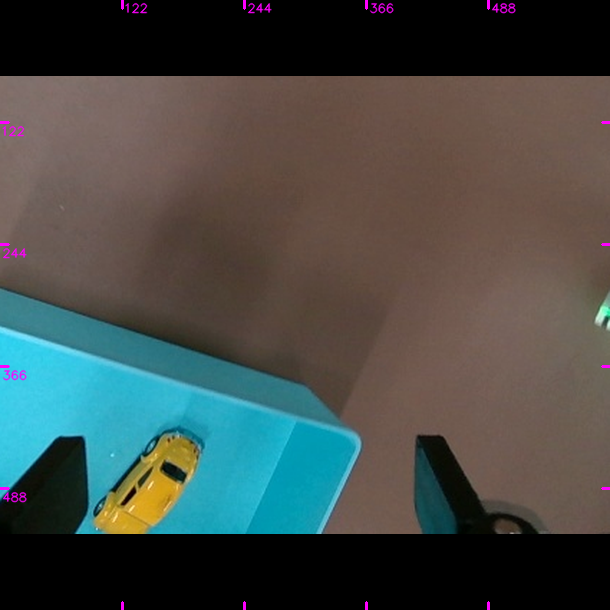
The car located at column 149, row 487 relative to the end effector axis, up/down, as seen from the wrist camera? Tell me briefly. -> That's 0.173 m down, gripper frame.
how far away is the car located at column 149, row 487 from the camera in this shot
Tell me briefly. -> 0.461 m.
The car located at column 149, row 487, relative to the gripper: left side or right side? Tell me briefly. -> Left, I think.
